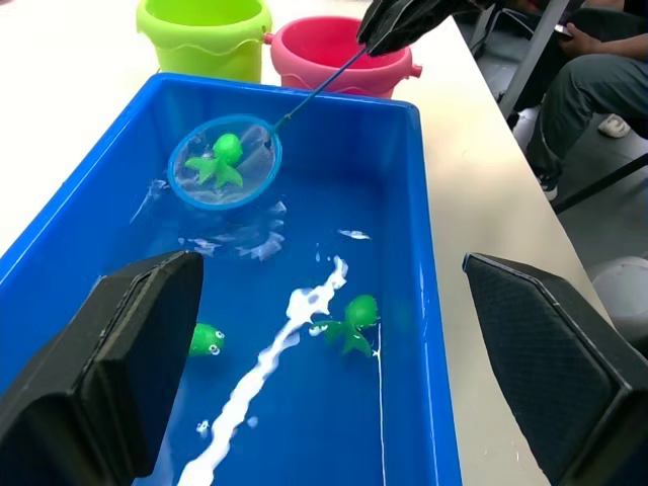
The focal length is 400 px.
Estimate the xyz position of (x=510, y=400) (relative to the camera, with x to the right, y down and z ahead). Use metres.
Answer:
(0.038, 0.032, 0.079)

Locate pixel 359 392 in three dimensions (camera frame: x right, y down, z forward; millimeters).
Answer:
(19, 75, 201)

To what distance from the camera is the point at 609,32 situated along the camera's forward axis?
40.29 inches

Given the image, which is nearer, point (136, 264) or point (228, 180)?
point (136, 264)

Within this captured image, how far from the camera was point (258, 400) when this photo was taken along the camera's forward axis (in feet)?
0.644

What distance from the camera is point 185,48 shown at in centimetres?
28.6

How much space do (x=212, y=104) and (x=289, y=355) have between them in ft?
0.550

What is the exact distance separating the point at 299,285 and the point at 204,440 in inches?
3.76

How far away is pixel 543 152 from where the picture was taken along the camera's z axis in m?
1.044

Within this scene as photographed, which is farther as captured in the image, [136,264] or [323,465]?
[323,465]

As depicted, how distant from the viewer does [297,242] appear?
10.16 inches

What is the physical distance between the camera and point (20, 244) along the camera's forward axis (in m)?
0.173

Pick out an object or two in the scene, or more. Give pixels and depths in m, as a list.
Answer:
- tiny green plastic toy fish (220, 160): 0.256 m

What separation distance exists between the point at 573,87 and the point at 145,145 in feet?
3.529

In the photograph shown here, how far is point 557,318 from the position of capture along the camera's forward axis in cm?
6.6

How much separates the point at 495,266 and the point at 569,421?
34 millimetres

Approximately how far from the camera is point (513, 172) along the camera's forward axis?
0.365 m

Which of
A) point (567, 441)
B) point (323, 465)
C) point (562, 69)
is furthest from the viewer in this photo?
point (562, 69)
